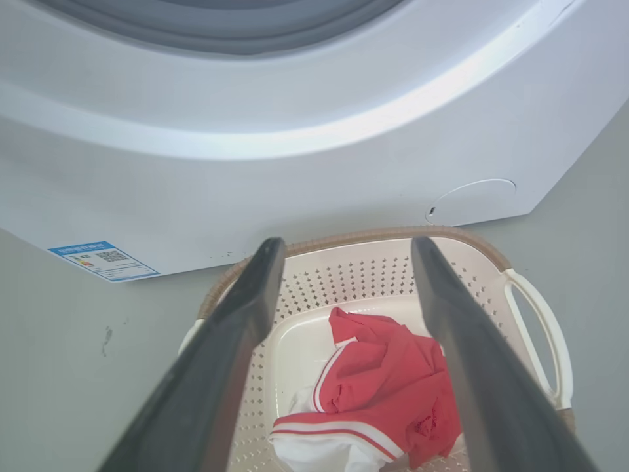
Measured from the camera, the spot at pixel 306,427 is 31 cm away.
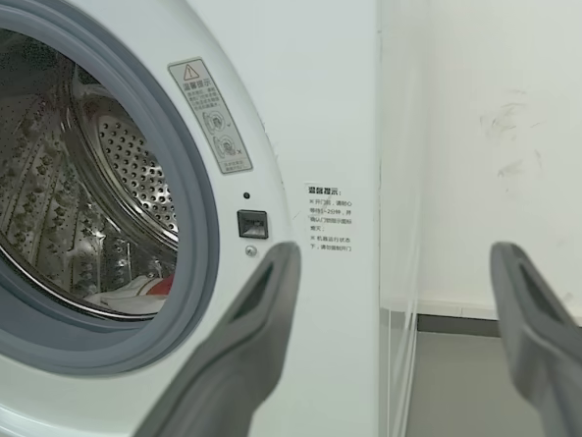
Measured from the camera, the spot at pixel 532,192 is 87 cm away.
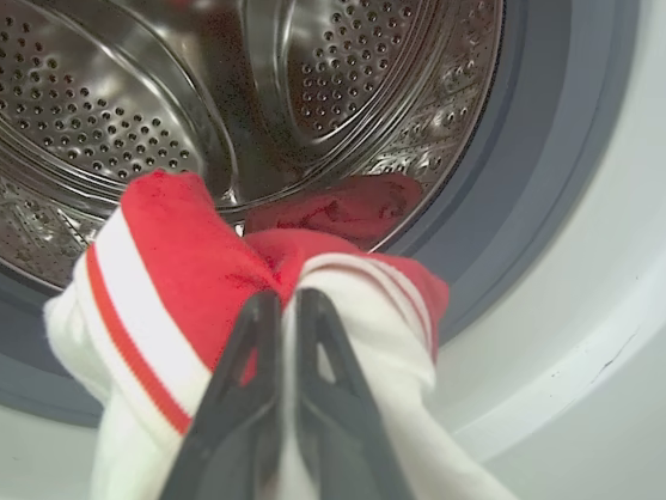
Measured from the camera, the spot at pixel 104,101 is 59 cm away.
